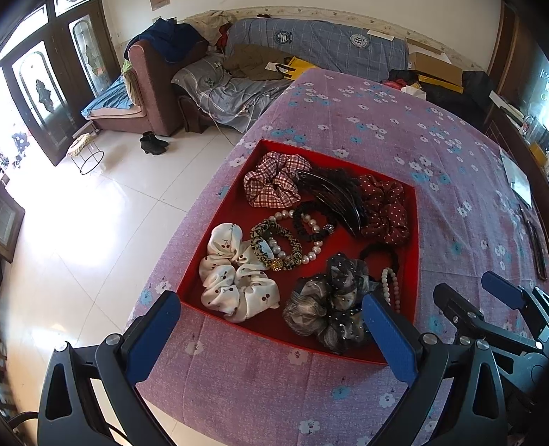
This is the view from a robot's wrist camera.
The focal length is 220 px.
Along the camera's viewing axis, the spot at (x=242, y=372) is 17.3 cm out.
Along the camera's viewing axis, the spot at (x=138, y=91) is 121.1 cm out.
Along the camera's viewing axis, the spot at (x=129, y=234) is 115.6 cm out.
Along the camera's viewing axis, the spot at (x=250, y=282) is 20.5 cm out.
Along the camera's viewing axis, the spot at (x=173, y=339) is 18.6 cm out.
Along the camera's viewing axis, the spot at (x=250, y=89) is 120.0 cm out.
